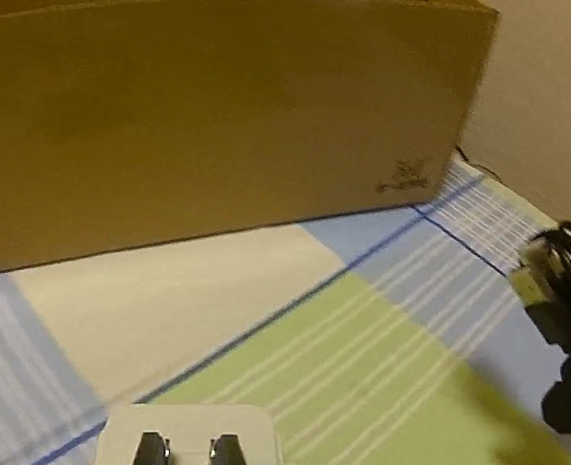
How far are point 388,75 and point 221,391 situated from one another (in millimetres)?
162

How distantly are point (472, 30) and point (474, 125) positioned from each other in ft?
2.157

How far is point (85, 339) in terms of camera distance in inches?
9.17

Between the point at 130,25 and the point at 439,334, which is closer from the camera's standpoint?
the point at 130,25

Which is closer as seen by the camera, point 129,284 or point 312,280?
point 129,284

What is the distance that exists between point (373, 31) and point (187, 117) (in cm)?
9.0

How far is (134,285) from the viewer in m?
0.261

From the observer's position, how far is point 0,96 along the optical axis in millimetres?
191

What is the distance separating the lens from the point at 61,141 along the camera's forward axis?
8.57 inches

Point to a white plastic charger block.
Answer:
(187, 437)

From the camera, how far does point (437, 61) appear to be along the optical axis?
272 mm

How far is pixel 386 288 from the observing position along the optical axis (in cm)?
29.1

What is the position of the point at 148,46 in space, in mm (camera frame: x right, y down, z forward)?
(-49, -71, 206)

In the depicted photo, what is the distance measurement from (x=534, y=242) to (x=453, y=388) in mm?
103

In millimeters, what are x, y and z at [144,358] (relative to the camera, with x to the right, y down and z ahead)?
(-58, 52, 232)

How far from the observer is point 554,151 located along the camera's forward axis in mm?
803

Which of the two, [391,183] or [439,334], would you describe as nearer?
[439,334]

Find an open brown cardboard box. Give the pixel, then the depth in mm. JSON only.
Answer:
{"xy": [124, 122], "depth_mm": 225}

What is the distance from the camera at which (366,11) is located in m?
0.235
